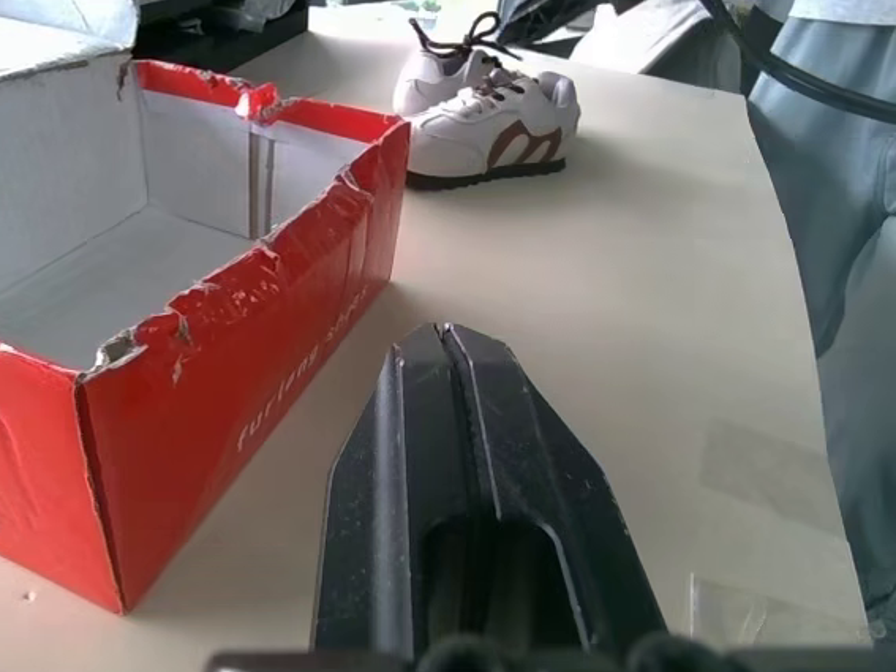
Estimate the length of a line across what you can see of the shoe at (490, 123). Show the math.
True span ≈ 5.7 cm
Opposite edges: (483, 81), (499, 178)
Span in the image = √((499 - 483)² + (178 - 81)²) = 98 px
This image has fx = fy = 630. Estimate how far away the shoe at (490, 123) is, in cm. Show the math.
Depth = focal length × true span / span in the image = 630 × 5.7 / 98 = 36.6 cm
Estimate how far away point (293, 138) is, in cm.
22.7
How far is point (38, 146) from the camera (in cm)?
20.6
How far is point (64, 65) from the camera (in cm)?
20.6
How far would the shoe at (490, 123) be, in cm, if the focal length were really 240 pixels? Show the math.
Depth = focal length × true span / span in the image = 240 × 5.7 / 98 = 14.0 cm
